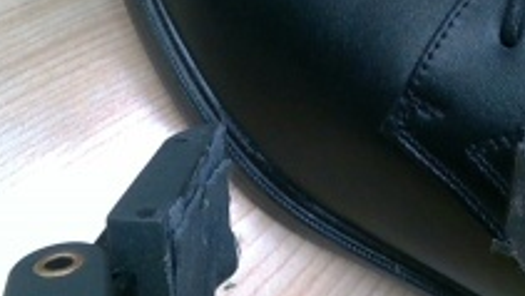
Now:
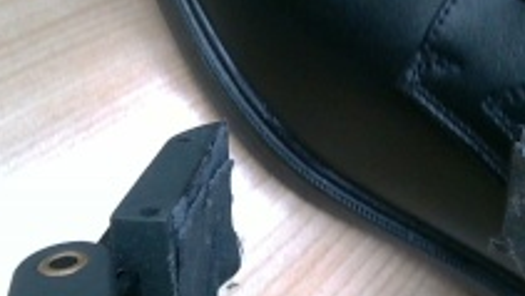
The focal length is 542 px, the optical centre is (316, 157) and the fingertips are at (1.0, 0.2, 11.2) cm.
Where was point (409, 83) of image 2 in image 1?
[393, 127]
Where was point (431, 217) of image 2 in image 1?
[417, 252]
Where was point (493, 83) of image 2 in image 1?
[477, 131]
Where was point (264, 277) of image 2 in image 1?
out of view
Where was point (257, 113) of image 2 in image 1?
[240, 147]
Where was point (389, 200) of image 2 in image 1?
[374, 234]
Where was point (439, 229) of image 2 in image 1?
[425, 263]
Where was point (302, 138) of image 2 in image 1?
[287, 173]
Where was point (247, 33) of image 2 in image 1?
[229, 69]
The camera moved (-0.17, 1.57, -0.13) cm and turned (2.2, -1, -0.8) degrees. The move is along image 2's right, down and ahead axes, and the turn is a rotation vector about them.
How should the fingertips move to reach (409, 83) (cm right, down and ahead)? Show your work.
Match in image 1: (393, 127)
Lens distortion: small
Corrected for the turn = (393, 127) rotated by (-2.2, 1, 0.8) degrees = (403, 149)
Shift in y = 149 − 83 = 66 px
Pixels from centre = 149 − 157 = -8 px
Depth = (focal length × move down − pixels from centre × move ahead) ÷ shift = (542 × 1.57 − (-8) × (-0.13)) ÷ 66 = (850.94 − 1.04) ÷ 66 = 849.9 ÷ 66 = 12.9 cm
Right of the camera = (x − centre x) × depth ÷ focal length = (409 − 316) × 12.9 ÷ 542 = 2.2 cm
Down from the camera = (y − centre y) × depth ÷ focal length = (83 − 157) × 12.9 ÷ 542 = -1.8 cm
From the fingertips = (right, down, depth) − fingertips = (2.2, -1.8, 12.9) − (1.0, 0.2, 11.2) = (1.2, -2.0, 1.7) cm
If I closed now, would that point be between the fingertips? no
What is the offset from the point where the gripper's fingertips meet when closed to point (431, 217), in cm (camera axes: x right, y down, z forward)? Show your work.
Match in image 1: (417, 252)
Lens distortion: small
Corrected for the turn = (417, 252) rotated by (-2.2, 1, 0.8) degrees = (426, 275)
Shift in y = 275 − 217 = 58 px
Pixels from centre = 275 − 157 = 118 px
Depth = (focal length × move down − pixels from centre × move ahead) ÷ shift = (542 × 1.57 − 118 × (-0.13)) ÷ 58 = (850.94 − (-15.34)) ÷ 58 = 866.28 ÷ 58 = 14.9 cm
Right of the camera = (x − centre x) × depth ÷ focal length = (431 − 316) × 14.9 ÷ 542 = 3.2 cm
Down from the camera = (y − centre y) × depth ÷ focal length = (217 − 157) × 14.9 ÷ 542 = 1.6 cm
From the fingertips = (right, down, depth) − fingertips = (3.2, 1.6, 14.9) − (1.0, 0.2, 11.2) = (2.2, 1.4, 3.7) cm
If I closed now, would that point be between the fingertips? no
